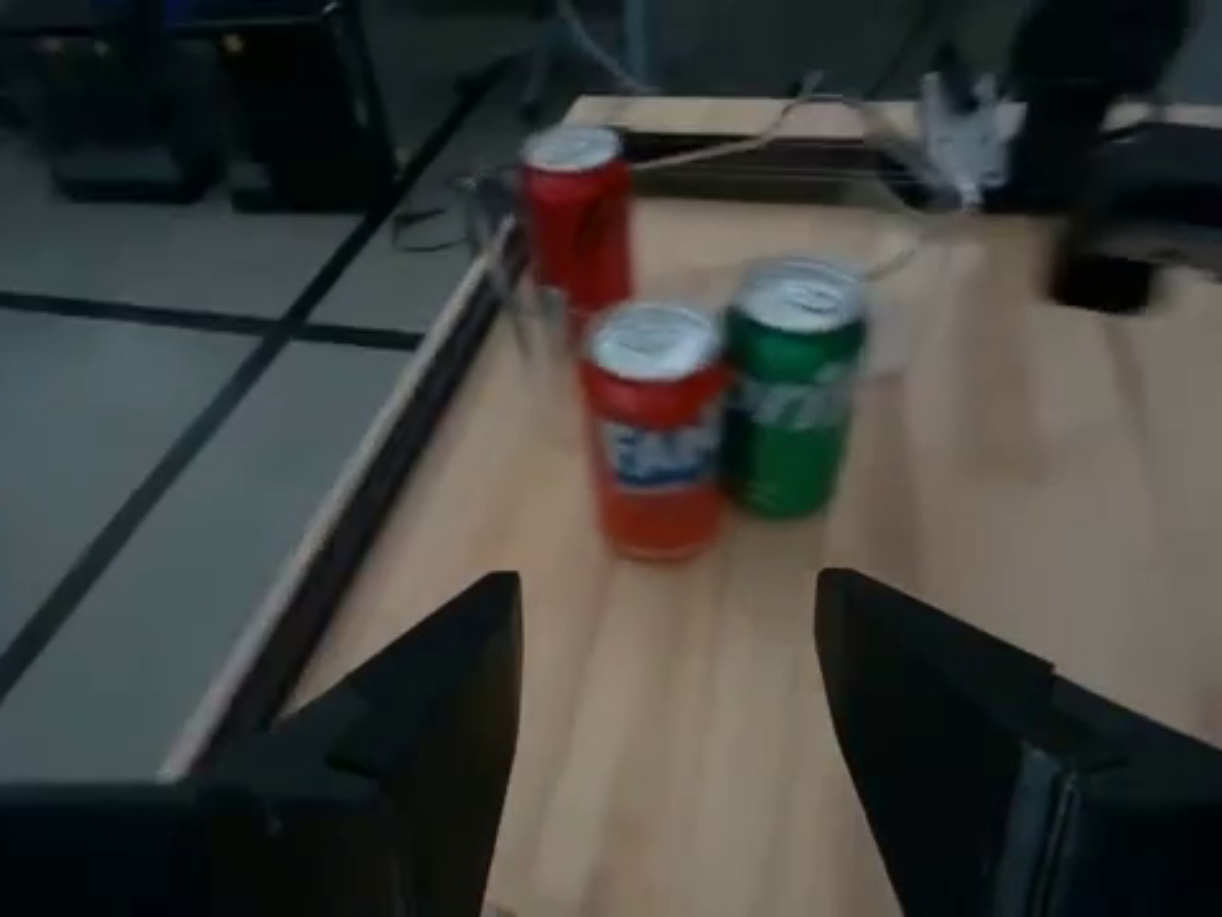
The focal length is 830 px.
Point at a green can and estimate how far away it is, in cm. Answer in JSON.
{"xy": [795, 319], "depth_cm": 34.6}
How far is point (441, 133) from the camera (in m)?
2.802
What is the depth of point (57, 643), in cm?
149.7
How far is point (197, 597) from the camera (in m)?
1.540
